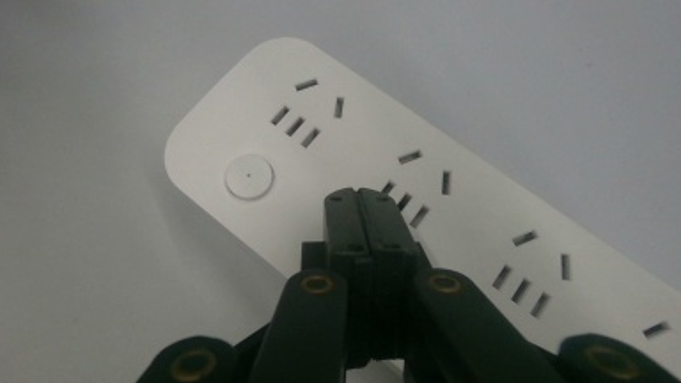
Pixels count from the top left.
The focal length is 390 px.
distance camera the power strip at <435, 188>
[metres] 0.120 m
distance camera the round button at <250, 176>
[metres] 0.120 m
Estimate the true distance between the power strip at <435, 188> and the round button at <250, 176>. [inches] 2.3 in
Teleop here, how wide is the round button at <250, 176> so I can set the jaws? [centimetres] 1.5 cm
